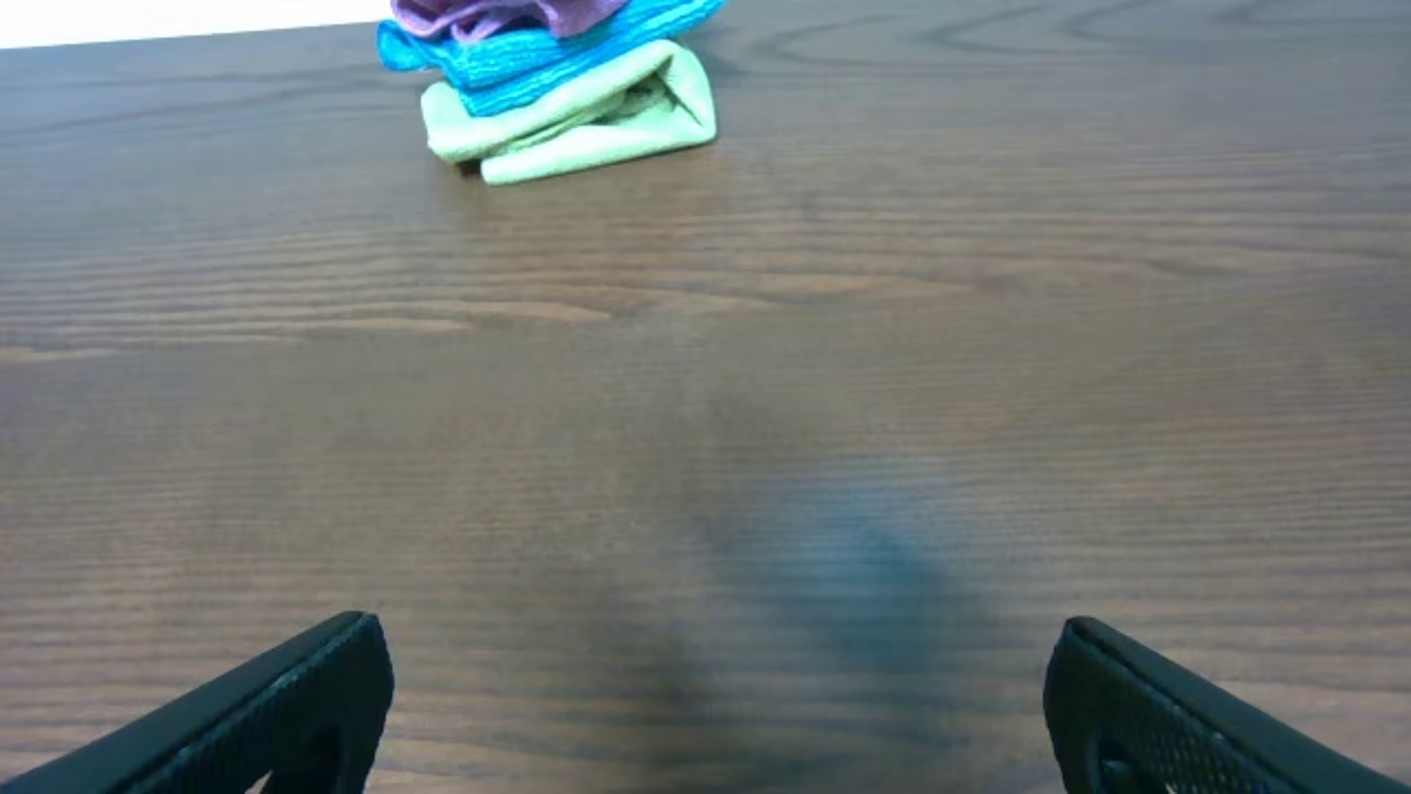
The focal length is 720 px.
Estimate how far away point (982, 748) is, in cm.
19.5
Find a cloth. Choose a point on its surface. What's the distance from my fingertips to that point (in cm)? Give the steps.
Where the fingertips would meet: at (703, 651), depth ~ 9.5 cm
Cloth: at (629, 111), depth ~ 38.9 cm
Forward = object depth - fingertip depth = 38.9 - 9.5 = 29.4 cm
Right of the fingertips ~ -4.4 cm
Down from the fingertips ~ -19.0 cm
Total distance = sqrt(forward**2 + right**2 + down**2) = sqrt(29.4**2 + (-4.4)**2 + (-19.0)**2) = 35.3 cm
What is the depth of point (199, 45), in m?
0.53
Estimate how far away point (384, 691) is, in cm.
9.8
